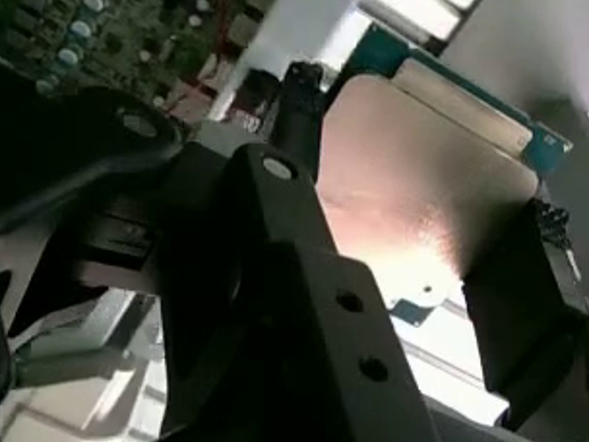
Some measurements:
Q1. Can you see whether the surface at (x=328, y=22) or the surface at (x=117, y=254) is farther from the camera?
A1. The surface at (x=328, y=22) sits farther back.

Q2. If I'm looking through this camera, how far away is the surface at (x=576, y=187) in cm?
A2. It's 31.0 cm away.

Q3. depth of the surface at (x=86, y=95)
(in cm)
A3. Maybe 11.0 cm.

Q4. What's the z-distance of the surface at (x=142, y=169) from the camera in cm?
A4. Close to 10.2 cm.

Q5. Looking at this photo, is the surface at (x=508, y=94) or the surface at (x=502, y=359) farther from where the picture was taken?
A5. Looks like the surface at (x=508, y=94).

